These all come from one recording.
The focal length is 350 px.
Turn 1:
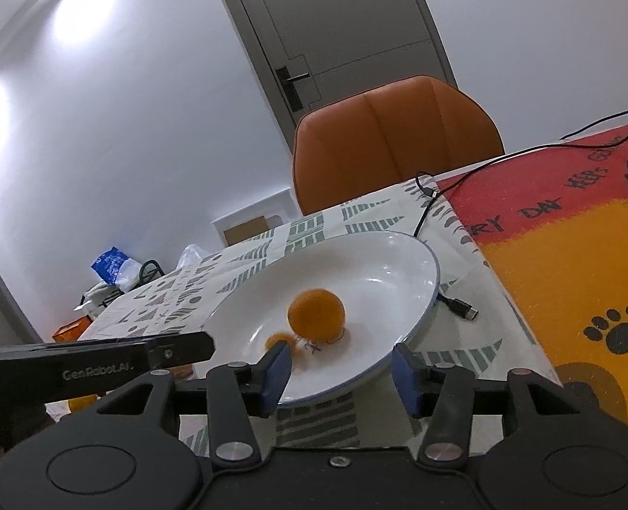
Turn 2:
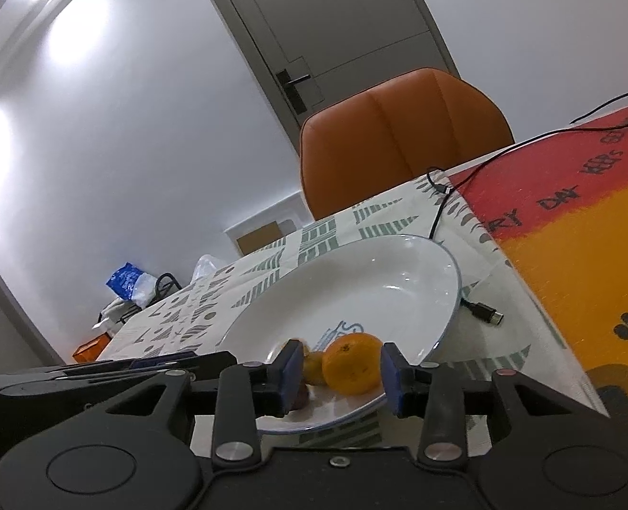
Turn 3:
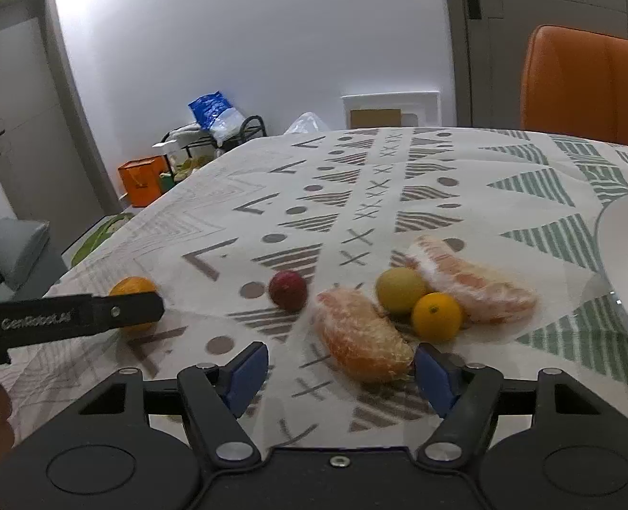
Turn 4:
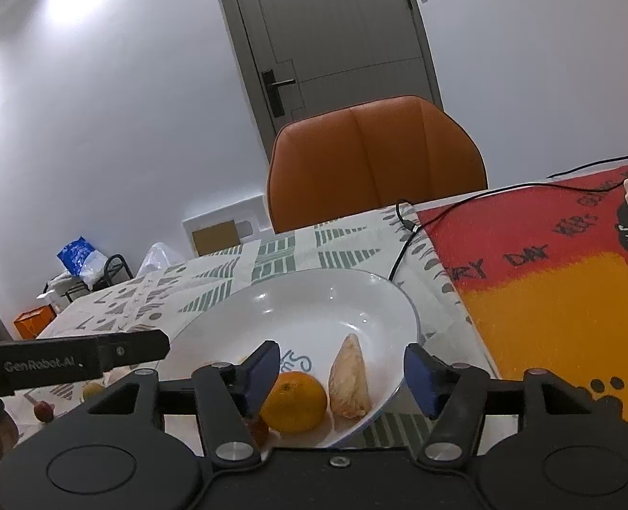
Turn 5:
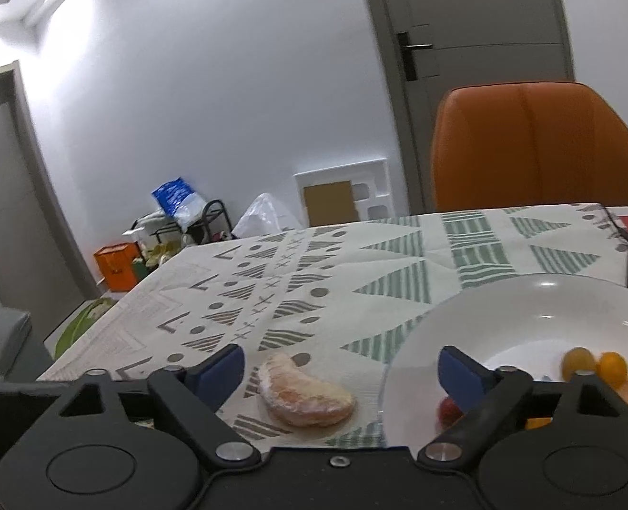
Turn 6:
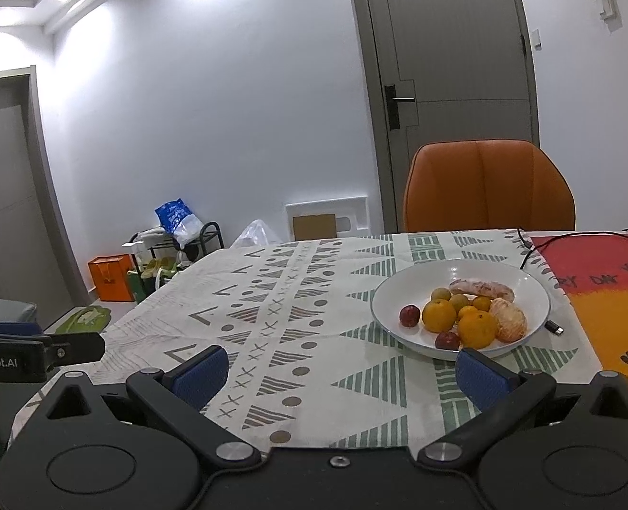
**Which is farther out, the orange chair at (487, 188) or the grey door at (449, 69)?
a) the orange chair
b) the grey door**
b

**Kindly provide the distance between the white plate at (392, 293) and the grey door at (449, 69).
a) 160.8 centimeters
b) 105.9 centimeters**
a

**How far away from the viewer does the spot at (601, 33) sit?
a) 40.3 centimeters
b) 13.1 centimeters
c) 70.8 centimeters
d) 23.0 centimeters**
c

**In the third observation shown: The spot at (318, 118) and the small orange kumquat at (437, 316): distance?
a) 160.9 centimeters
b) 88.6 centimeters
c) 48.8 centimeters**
a

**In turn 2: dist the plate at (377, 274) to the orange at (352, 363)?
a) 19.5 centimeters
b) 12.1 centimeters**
b

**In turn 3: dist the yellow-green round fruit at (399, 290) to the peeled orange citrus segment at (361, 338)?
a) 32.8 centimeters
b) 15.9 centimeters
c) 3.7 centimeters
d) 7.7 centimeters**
c

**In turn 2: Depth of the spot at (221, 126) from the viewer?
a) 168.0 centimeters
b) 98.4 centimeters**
a

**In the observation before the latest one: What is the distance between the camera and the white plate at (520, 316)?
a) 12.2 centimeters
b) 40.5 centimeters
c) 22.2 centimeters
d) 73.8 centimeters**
c

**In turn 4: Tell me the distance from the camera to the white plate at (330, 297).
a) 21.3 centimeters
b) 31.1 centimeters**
b

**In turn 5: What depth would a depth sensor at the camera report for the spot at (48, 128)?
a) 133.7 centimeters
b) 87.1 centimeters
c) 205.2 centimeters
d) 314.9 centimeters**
c

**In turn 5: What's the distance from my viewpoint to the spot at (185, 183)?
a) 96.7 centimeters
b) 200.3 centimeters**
b

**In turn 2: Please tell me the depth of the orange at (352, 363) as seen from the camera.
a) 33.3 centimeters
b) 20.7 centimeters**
b

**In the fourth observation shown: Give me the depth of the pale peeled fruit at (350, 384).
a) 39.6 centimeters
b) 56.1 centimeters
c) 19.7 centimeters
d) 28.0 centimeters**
c

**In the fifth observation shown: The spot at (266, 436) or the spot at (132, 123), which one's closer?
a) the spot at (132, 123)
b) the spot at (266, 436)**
b

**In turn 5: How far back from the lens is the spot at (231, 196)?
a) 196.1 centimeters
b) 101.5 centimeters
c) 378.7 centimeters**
a

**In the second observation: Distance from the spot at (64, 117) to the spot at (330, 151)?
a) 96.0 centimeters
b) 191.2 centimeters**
b

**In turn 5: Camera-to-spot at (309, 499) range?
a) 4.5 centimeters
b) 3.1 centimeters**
a

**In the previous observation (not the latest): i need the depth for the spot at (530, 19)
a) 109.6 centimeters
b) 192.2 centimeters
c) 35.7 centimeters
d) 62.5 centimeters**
a

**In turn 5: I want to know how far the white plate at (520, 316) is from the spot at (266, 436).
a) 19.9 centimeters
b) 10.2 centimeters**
a

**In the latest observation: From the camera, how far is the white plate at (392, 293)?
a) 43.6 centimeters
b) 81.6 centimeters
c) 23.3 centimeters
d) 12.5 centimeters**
a

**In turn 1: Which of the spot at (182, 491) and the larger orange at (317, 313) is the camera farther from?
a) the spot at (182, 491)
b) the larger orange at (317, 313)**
b

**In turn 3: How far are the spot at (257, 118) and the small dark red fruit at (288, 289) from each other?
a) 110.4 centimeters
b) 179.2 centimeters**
b

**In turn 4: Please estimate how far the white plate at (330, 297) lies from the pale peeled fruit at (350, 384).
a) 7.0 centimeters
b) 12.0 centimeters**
b

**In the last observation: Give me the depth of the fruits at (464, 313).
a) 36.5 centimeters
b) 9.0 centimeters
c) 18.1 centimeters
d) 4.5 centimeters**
a

